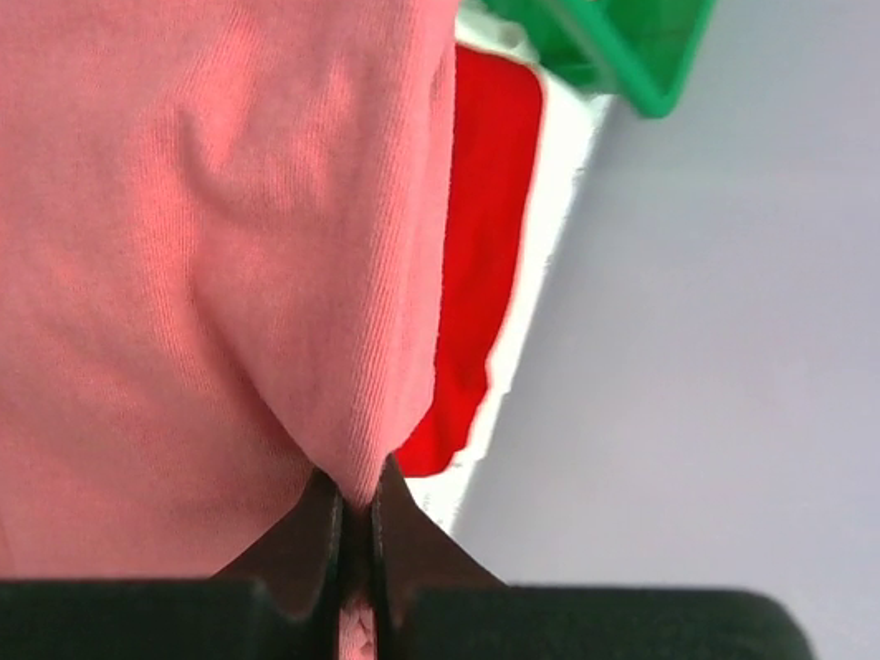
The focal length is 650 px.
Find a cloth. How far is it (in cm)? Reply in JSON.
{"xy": [500, 91], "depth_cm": 26.6}
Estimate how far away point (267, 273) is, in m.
0.116
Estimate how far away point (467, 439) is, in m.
0.332
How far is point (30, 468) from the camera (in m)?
0.141
